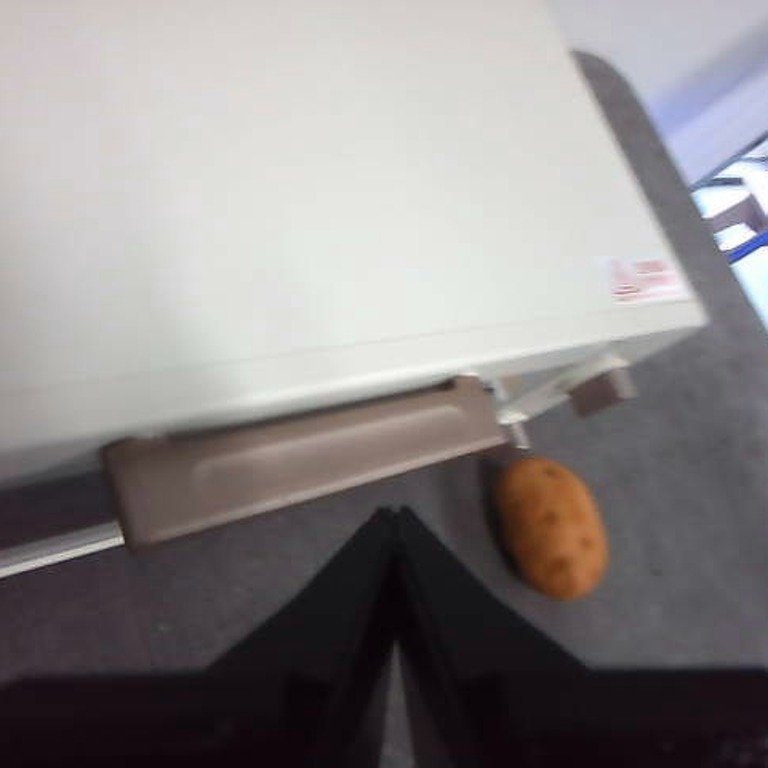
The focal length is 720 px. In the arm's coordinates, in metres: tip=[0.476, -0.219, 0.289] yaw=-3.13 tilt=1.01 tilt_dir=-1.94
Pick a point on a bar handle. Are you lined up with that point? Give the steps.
Bar handle: at (301, 458)
Spot straight below the gripper: (257, 635)
Error right in the image ~ 0.012 m
Error up in the image ~ 0.052 m
Image right, in the arm's axes = (cos(yaw), sin(yaw)) = (cos(-3.13), sin(-3.13)) = (-1.000, -0.012)
Image up, in the arm's axes = (-sin(yaw), cos(yaw)) = (0.012, -1.000)
Move = error right * image right + error up * image up = 0.012 * (-1.000, -0.012) + 0.052 * (0.012, -1.000) = (-0.011, -0.052) m
Goal = tip + move = (0.476, -0.219) + (-0.011, -0.052) = (0.465, -0.271) m
Distance to move = sqrt((-0.011)**2 + (-0.052)**2) = 0.053 m
Lined up (within 0.02 m)? 0.053 >= 0.02, so no
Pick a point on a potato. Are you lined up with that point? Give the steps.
Potato: at (554, 527)
Spot straight below the gripper: (257, 635)
Error right in the image ~ 0.242 m
Error up in the image ~ 0.119 m
Image right, in the arm's axes = (cos(yaw), sin(yaw)) = (cos(-3.13), sin(-3.13)) = (-1.000, -0.012)
Image up, in the arm's axes = (-sin(yaw), cos(yaw)) = (0.012, -1.000)
Move = error right * image right + error up * image up = 0.242 * (-1.000, -0.012) + 0.119 * (0.012, -1.000) = (-0.241, -0.122) m
Goal = tip + move = (0.476, -0.219) + (-0.241, -0.122) = (0.235, -0.341) m
Distance to move = sqrt((-0.241)**2 + (-0.122)**2) = 0.270 m
Lined up (within 0.02 m)? 0.270 >= 0.02, so no
